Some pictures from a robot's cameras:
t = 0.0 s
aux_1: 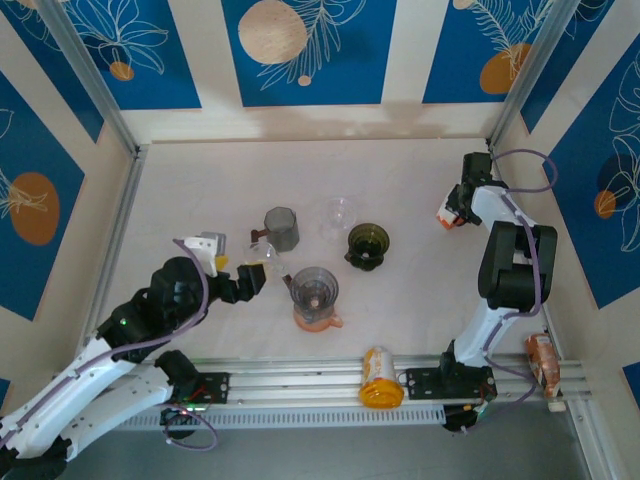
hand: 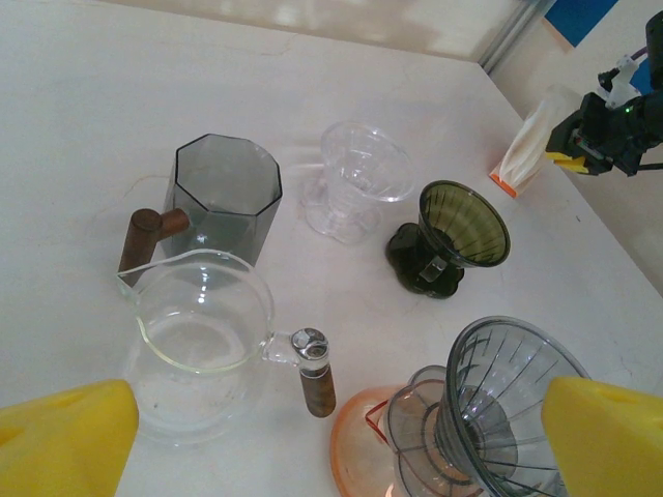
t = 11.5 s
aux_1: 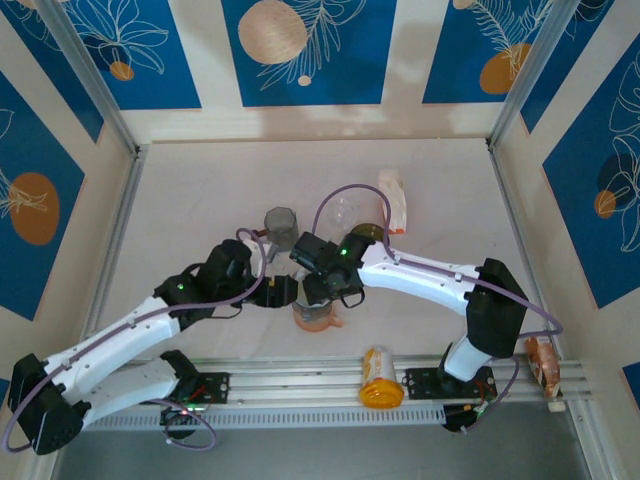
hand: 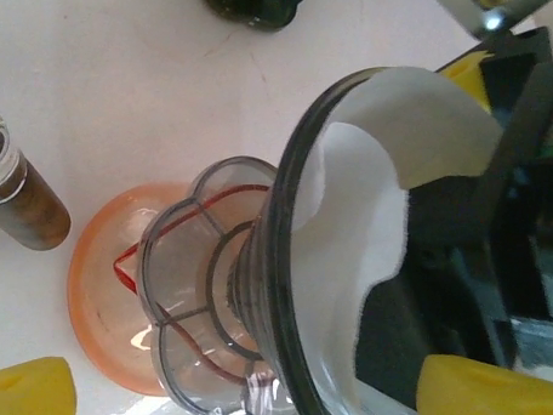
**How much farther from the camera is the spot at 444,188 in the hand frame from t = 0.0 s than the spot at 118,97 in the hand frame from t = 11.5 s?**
0.184 m

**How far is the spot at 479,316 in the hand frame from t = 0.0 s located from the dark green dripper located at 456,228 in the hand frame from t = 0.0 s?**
0.102 m

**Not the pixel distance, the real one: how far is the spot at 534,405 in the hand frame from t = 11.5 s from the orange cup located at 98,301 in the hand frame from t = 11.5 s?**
0.191 m

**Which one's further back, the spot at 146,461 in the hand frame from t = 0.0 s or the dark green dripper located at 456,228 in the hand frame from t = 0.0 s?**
The dark green dripper located at 456,228 in the hand frame from t = 0.0 s

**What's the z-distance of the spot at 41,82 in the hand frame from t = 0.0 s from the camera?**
0.403 m

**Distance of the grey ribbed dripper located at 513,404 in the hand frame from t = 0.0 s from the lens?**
0.247 m

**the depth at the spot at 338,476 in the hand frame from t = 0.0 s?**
0.301 m

